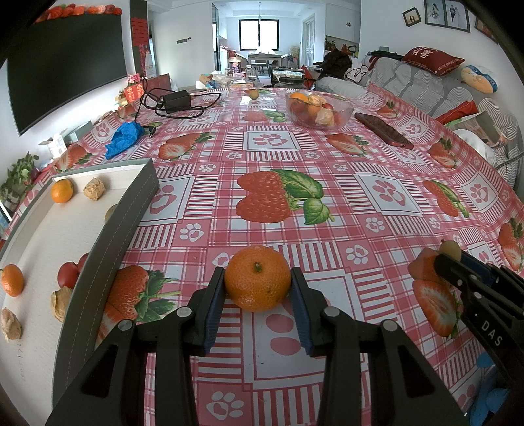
Prompt: If the column index for the mandarin located at (257, 277) were accidentally copied from the blue glove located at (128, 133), would it be too small or too large, with columns numbered left to right?
Response: too small

Prompt: Suppose the frame gets spun around a half turn. Would the blue glove then be to the left or right of the mandarin located at (257, 277)?
Response: right

Prompt: Suppose the mandarin located at (257, 277) and the blue glove traded spots. Would the mandarin located at (257, 277) then be farther from the camera than the blue glove?
Response: yes

Prompt: Would the mandarin located at (257, 277) have a smaller row number than the blue glove in an image array where row 0 is the top?
Response: no

